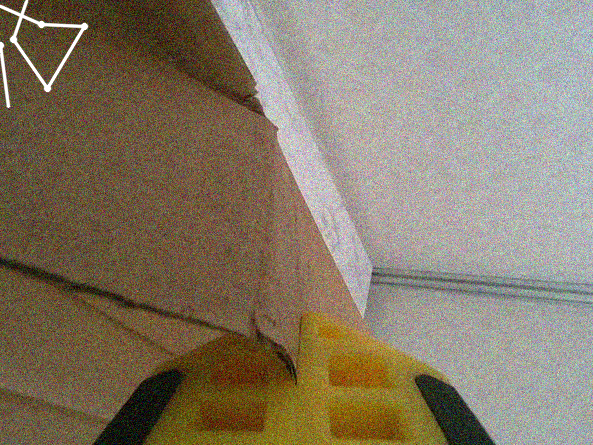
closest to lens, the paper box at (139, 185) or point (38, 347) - the paper box at (139, 185)
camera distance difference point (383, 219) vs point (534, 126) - 25.8 cm
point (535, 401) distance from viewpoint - 62.4 cm
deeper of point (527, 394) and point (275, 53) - point (527, 394)
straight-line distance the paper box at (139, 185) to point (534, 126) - 46.4 cm
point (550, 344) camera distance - 66.0 cm
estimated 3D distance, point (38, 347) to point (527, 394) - 74.5 cm
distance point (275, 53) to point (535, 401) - 70.2 cm
